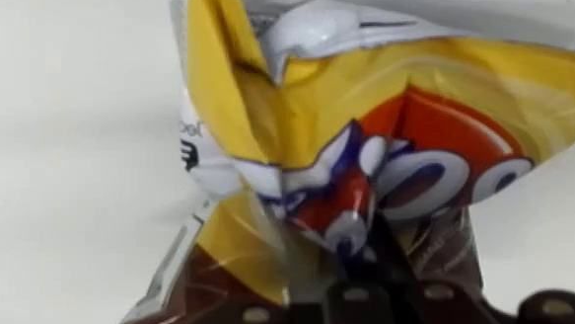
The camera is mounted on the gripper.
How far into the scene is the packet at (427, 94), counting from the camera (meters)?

It's roughly 0.151 meters from the lens.

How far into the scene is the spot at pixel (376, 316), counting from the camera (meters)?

It's roughly 0.114 meters from the lens.

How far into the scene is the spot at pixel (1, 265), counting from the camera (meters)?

It's roughly 0.252 meters from the lens.

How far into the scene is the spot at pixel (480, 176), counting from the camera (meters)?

It's roughly 0.159 meters from the lens.

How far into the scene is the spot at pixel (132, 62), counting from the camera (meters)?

It's roughly 0.179 meters from the lens.

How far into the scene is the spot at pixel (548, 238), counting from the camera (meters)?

It's roughly 0.286 meters from the lens.

